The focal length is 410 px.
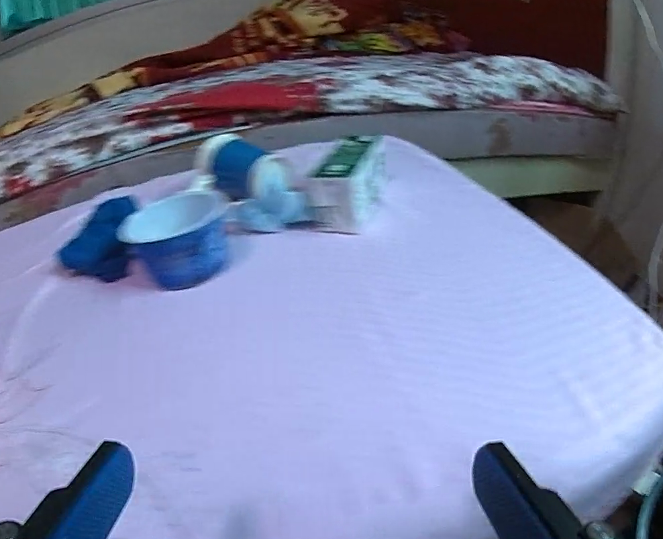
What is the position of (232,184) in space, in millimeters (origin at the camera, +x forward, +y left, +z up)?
(406, 99, 88)

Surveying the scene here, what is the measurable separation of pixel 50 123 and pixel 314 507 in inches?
46.36

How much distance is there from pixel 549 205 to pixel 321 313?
36.79 inches

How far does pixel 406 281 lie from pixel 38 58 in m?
2.15

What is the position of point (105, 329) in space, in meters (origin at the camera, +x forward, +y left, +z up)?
(0.270, 0.168, -0.041)

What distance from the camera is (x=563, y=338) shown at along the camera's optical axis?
0.23 metres

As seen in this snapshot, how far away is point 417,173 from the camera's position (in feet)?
1.54

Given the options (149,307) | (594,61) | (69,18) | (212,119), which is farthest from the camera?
(69,18)

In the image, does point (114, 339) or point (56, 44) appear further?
point (56, 44)

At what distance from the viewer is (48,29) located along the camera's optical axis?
4.660 feet

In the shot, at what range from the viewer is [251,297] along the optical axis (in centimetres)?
29.0

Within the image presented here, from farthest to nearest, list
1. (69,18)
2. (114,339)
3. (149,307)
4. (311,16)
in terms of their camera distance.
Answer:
(69,18)
(311,16)
(149,307)
(114,339)

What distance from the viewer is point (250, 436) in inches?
7.49

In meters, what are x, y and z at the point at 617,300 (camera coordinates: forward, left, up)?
(0.257, -0.217, -0.015)

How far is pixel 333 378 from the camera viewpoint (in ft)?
0.72

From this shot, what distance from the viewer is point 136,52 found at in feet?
5.33

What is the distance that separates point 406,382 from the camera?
0.704ft

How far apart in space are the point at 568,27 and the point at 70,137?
122.4cm

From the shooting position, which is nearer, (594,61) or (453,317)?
(453,317)

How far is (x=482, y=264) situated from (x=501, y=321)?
68 mm

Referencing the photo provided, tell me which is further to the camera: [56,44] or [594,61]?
[56,44]

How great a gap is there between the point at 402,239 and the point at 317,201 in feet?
0.26

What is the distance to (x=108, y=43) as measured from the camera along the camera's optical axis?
5.102 feet
